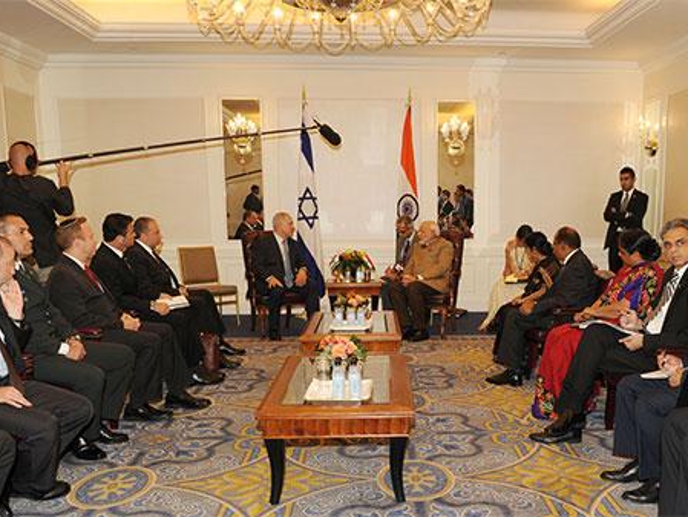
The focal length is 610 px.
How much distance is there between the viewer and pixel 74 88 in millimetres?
8191

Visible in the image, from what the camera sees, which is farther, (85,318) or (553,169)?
(553,169)

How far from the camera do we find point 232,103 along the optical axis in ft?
26.8

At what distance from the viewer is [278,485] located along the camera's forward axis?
10.5 ft

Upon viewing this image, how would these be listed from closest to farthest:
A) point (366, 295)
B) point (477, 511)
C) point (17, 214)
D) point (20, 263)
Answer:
point (477, 511) → point (20, 263) → point (17, 214) → point (366, 295)

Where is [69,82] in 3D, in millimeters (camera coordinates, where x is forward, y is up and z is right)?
(8184, 2267, -3508)

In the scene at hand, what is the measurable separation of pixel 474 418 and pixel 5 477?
2.86 m

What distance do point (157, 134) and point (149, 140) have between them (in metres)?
0.13

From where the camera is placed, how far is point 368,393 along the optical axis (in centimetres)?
337

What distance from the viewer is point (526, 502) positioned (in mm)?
3135

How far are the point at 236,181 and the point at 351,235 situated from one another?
168 cm

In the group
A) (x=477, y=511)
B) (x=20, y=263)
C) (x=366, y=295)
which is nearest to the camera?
(x=477, y=511)

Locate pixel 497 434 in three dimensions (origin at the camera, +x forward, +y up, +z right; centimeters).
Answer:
(404, -118, 103)

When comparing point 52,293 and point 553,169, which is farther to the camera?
point 553,169

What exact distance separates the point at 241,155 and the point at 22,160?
3.02 meters

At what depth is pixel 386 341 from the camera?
4.79 meters

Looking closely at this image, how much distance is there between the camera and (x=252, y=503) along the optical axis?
3.25m

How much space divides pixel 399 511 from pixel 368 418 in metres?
0.51

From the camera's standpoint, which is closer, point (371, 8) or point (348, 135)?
point (371, 8)

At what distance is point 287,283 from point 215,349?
175cm

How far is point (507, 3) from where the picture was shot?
22.5 ft

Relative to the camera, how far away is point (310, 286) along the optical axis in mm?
7166

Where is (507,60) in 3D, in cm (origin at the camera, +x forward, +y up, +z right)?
(795, 261, 217)
